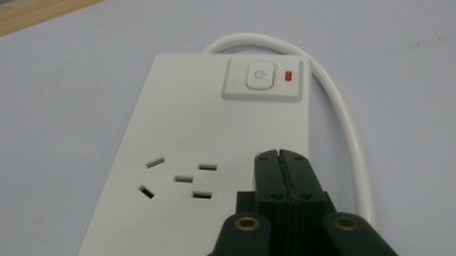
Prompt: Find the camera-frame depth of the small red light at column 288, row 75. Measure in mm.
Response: Its depth is about 146 millimeters.

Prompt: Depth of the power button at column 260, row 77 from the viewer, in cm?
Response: 14.6 centimeters.

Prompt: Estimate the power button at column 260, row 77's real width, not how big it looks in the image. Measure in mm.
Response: I'd say 13 millimeters.

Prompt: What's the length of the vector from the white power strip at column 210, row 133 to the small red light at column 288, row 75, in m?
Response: My estimate is 0.048 meters.

